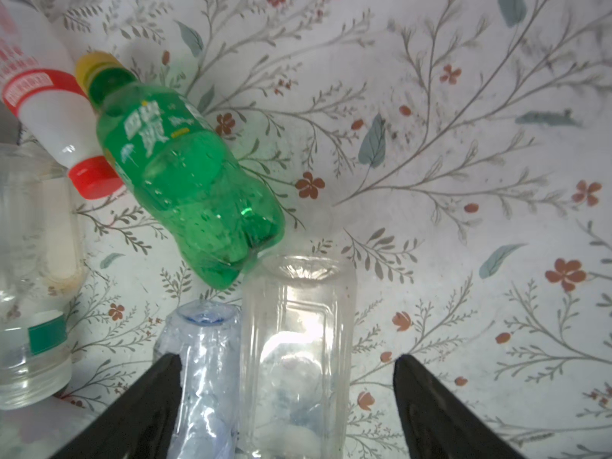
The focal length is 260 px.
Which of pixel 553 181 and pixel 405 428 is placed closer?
pixel 405 428

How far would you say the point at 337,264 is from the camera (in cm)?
17.8

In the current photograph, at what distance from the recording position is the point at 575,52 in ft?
0.523

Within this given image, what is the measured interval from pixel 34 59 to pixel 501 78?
295mm

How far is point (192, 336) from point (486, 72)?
23.0 cm

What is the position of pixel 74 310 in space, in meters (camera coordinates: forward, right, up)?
(0.202, -0.193, -0.063)

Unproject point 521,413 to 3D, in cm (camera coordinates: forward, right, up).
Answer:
(17.1, 13.2, -10.6)

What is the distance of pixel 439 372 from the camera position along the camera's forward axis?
6.86 inches

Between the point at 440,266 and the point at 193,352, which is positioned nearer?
the point at 193,352

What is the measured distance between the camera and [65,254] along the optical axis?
183 mm

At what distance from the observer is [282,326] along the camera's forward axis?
0.184 m

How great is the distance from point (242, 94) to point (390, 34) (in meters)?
0.105

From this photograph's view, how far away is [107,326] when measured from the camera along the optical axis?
19.9cm

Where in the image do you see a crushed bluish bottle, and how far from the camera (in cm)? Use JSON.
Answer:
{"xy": [202, 349], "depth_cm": 14.4}

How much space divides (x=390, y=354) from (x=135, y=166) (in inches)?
7.36

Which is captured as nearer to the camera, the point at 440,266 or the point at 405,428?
the point at 405,428

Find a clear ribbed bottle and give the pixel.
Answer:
[297,318]

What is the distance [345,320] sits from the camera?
7.05 inches

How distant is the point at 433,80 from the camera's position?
167mm
